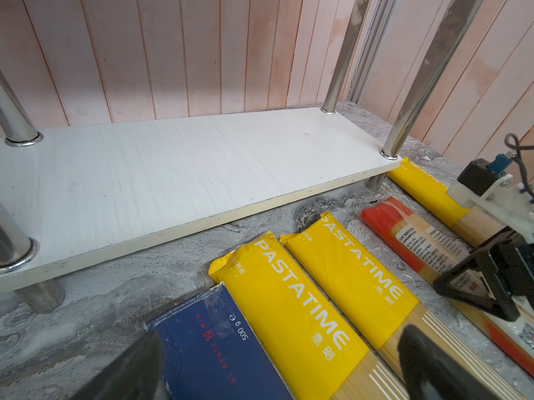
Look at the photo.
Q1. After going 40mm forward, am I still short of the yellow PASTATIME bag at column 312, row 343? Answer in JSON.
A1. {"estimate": true}

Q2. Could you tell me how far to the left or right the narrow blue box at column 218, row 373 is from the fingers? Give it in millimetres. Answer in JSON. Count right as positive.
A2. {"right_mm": -43}

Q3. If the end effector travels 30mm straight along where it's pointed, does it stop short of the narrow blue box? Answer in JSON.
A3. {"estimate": true}

